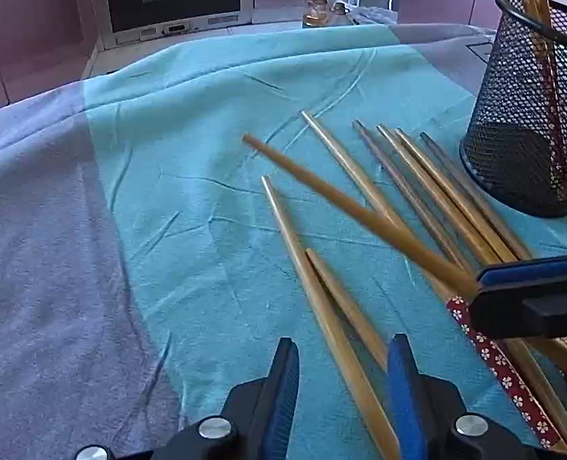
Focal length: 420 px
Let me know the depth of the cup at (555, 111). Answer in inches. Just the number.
6.1
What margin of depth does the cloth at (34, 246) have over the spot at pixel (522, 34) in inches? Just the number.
1.2
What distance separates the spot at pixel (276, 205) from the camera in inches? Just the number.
7.7
